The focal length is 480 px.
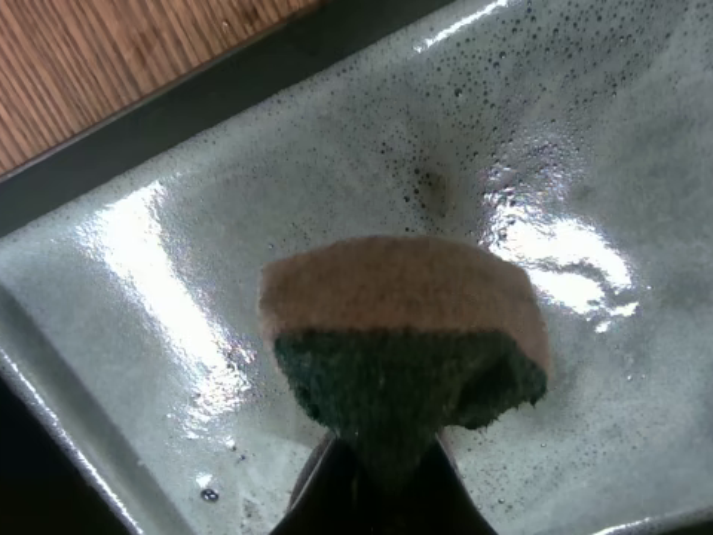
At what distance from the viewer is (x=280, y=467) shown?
0.159 metres

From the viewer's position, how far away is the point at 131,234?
13.7 cm

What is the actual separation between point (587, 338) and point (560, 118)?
6.2 centimetres

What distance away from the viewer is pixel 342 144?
0.404ft

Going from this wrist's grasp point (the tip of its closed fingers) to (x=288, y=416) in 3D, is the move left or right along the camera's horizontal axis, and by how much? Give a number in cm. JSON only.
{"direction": "left", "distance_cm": 2.5}

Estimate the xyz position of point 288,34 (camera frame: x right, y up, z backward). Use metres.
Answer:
(-0.012, 0.043, -0.090)

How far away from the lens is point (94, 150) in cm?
11.1

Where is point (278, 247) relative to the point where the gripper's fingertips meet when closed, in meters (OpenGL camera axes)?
(-0.026, 0.039, -0.039)

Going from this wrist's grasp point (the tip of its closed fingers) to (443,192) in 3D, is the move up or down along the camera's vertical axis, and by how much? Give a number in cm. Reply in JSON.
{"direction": "up", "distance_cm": 5.3}

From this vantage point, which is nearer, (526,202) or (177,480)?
(526,202)

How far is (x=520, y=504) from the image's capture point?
0.154m

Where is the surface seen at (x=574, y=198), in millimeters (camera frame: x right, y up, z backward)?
(56, 18, -121)

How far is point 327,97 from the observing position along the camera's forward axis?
0.119 m

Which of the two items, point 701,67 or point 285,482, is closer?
point 701,67

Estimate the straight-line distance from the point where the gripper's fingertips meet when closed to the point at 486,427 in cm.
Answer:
6.4

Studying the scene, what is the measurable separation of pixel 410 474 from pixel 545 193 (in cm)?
8.3

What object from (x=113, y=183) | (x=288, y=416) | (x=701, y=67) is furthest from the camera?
(x=288, y=416)

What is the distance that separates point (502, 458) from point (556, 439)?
18mm

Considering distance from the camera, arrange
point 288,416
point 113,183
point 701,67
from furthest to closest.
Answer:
1. point 288,416
2. point 113,183
3. point 701,67

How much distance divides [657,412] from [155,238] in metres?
0.155

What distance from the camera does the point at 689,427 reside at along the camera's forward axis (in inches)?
5.48

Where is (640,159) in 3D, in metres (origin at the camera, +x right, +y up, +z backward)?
(0.071, 0.027, -0.116)

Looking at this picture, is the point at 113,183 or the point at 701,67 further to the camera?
the point at 113,183

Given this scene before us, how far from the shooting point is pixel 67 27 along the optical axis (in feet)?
0.419

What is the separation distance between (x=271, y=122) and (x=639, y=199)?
0.315 feet

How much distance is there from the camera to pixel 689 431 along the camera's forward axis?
140mm

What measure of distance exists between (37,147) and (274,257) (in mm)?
74
